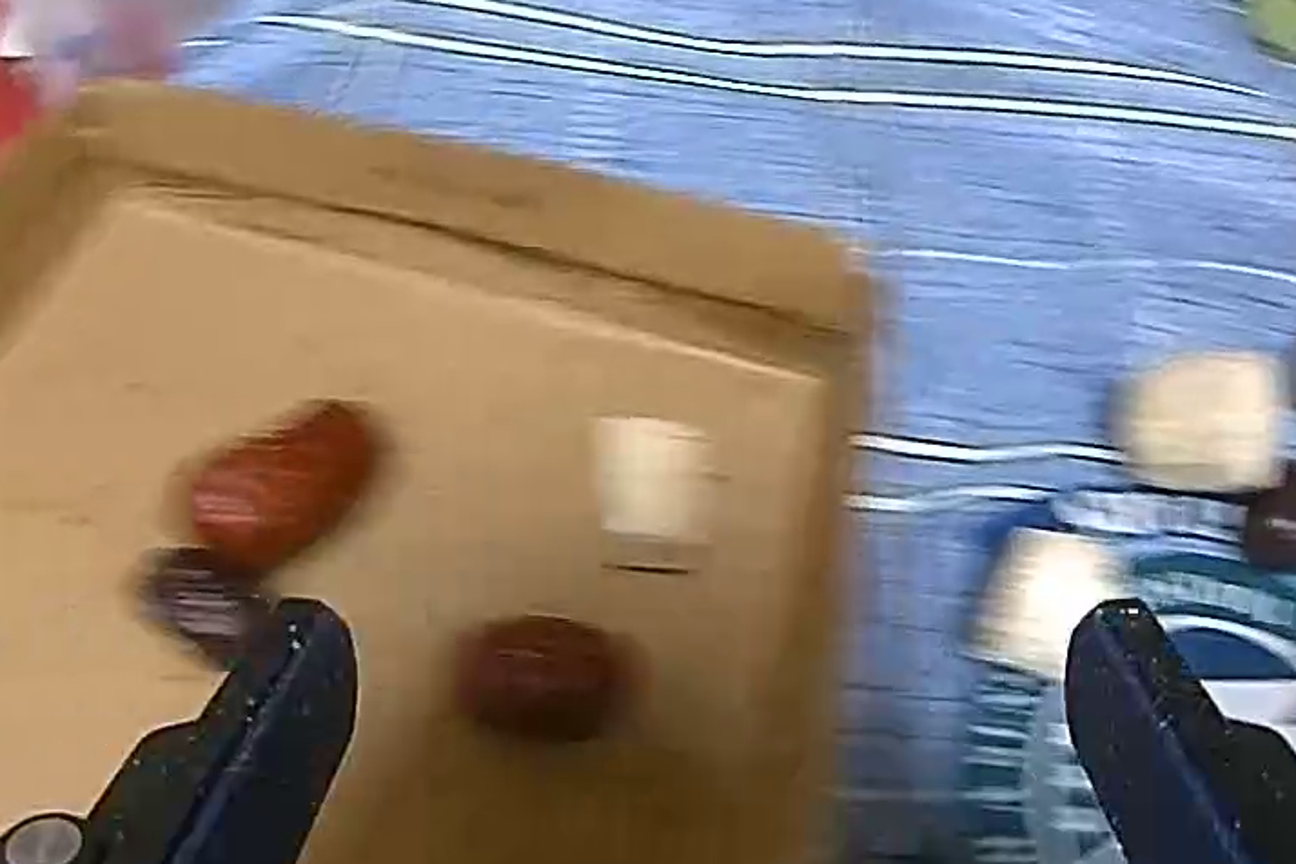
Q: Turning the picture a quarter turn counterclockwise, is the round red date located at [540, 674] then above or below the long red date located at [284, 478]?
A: above
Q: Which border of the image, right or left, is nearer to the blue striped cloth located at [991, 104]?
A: right
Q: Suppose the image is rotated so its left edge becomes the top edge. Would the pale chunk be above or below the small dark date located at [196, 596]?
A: below
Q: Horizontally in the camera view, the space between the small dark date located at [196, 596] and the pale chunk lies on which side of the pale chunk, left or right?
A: left
